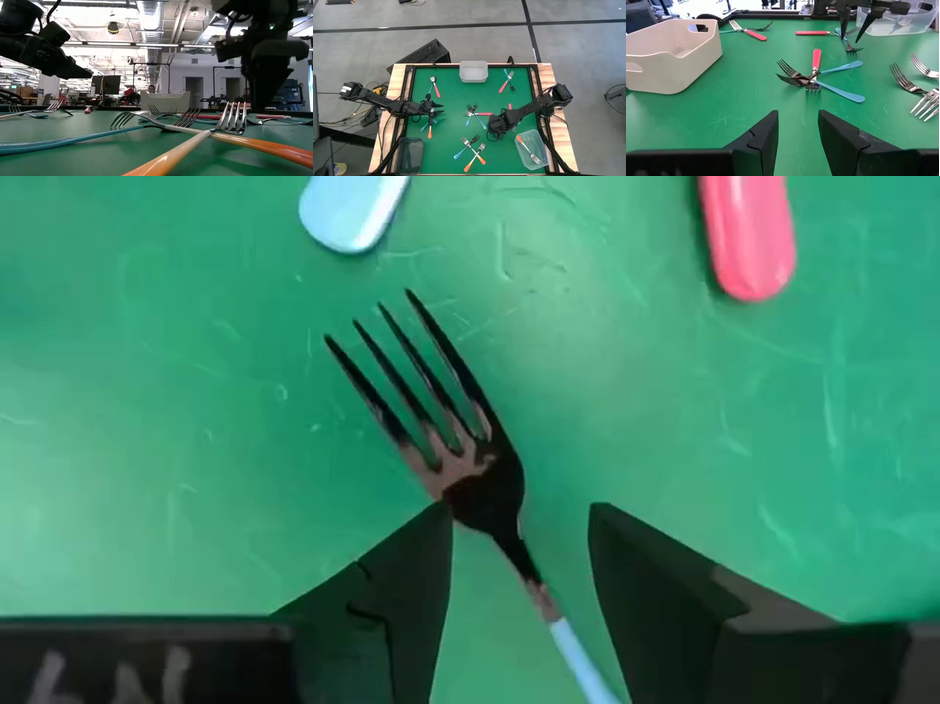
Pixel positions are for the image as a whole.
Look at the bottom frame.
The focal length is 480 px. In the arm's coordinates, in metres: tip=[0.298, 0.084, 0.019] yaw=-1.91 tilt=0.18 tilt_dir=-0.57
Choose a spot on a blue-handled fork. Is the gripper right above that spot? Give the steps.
Blue-handled fork: pixel (478, 476)
Where the gripper would land: (514, 500)
Gap right in the picture ≈ -0.010 m
Gap up in the picture ≈ 0.007 m
Picture right, in the arm's axes = (cos(yaw), sin(yaw)) = (cos(-1.91), sin(-1.91)) = (-0.333, -0.943)
Picture up, in the arm's axes = (-sin(yaw), cos(yaw)) = (0.943, -0.333)
Move = gap right * picture right + gap up * picture up = -0.010 * (-0.333, -0.943) + 0.007 * (0.943, -0.333) = (0.010, 0.007) m
Target = tip + move = (0.298, 0.084) + (0.010, 0.007) = (0.308, 0.091) m
Distance to move = sqrt(0.010^2 + 0.007^2) = 0.012 m
Lined up (within 0.02 m)? 0.012 < 0.02, so yes
